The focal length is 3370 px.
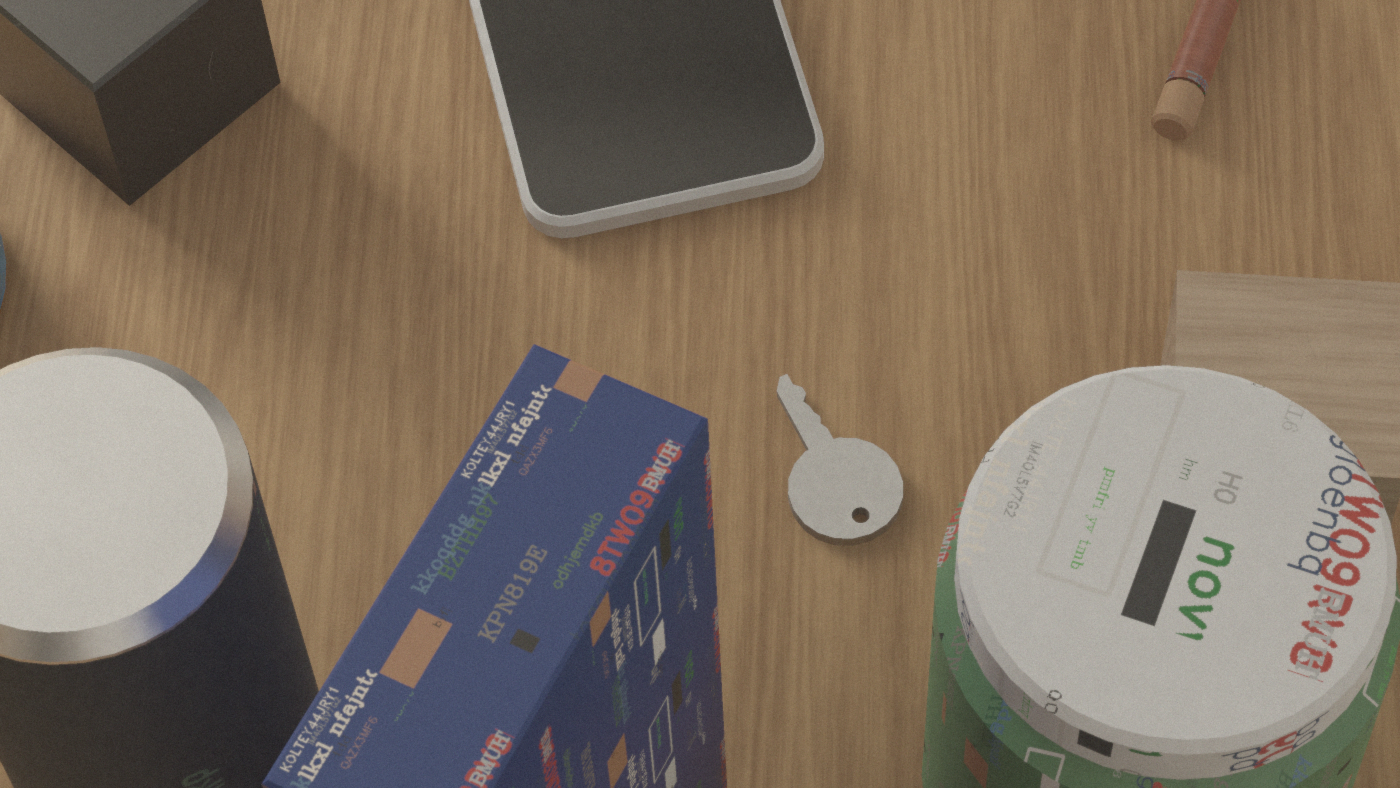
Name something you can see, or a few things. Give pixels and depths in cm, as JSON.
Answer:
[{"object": "key", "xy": [838, 479], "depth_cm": 75.1}]

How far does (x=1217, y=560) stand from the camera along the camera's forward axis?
2.028 feet

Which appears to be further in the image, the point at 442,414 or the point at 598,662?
the point at 442,414

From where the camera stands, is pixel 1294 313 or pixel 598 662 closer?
pixel 598 662

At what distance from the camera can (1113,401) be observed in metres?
0.64

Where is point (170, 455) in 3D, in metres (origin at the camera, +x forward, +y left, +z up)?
(0.622, 0.098, -0.011)

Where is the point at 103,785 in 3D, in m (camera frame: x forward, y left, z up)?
(0.653, 0.116, -0.076)

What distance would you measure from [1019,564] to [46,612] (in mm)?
177

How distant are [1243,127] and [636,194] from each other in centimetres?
14.5

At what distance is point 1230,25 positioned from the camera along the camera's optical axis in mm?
807

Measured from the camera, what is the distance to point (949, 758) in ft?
2.17

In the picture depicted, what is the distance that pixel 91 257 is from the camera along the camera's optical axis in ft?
2.59

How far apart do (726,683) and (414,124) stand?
166mm

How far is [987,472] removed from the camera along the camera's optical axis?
62.9cm

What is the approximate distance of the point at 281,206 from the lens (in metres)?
0.80

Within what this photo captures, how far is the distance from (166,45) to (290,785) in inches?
10.81

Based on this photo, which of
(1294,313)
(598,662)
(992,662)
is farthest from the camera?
(1294,313)

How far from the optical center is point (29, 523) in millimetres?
616
